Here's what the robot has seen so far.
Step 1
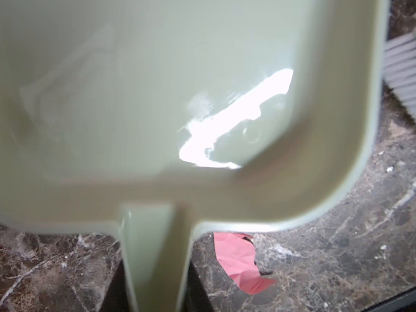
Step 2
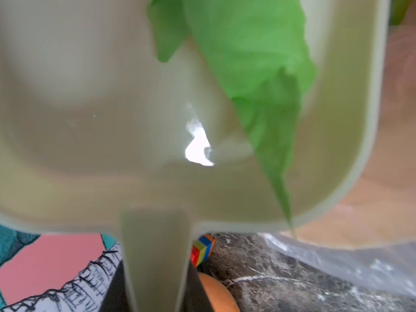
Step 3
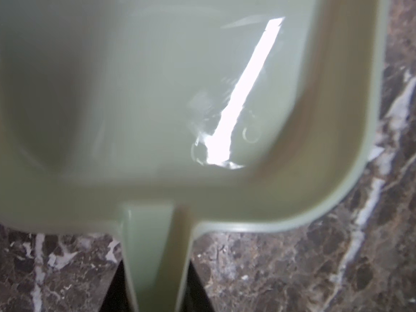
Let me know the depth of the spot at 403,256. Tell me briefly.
Looks like 152 mm.
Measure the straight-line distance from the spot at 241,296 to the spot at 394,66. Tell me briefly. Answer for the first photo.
Roughly 258 mm in a straight line.
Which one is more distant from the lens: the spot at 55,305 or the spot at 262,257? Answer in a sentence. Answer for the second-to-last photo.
The spot at 262,257 sits farther back.
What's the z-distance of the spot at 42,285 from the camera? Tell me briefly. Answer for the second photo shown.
296 mm or so.
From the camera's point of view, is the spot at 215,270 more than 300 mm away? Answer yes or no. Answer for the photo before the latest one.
yes
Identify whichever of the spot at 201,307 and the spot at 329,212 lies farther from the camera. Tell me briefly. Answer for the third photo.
Probably the spot at 329,212.
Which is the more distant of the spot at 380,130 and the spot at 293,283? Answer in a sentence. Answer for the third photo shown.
The spot at 293,283 is more distant.
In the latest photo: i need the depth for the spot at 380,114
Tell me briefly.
Maybe 127 mm.
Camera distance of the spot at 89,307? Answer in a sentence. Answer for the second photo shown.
I'd estimate 346 mm.
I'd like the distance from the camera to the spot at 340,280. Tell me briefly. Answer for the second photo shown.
Close to 376 mm.
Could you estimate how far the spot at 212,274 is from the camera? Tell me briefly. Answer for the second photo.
Approximately 482 mm.
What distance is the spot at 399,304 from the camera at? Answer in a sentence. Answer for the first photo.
The camera is 295 mm from the spot at 399,304.
